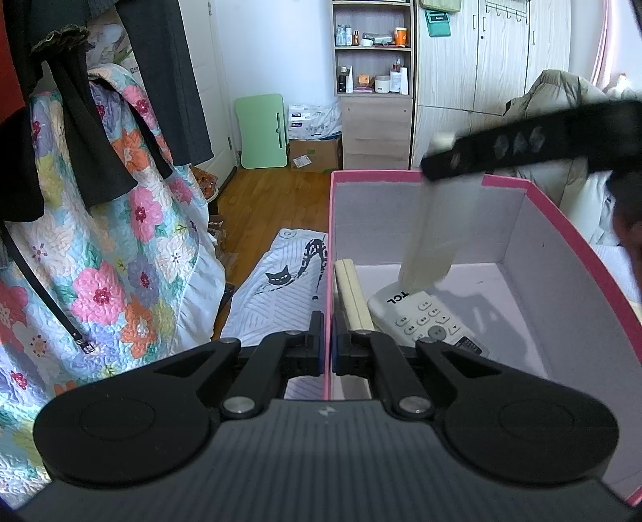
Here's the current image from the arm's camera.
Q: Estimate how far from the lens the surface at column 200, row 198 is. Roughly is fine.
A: 102 centimeters
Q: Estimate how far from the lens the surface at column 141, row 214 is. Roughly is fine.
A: 77 centimeters
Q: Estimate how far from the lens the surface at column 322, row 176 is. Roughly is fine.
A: 206 centimeters
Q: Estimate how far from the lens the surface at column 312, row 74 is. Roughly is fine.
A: 179 centimeters
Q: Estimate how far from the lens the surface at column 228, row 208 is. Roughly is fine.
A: 180 centimeters
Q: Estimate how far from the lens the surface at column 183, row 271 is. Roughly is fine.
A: 90 centimeters
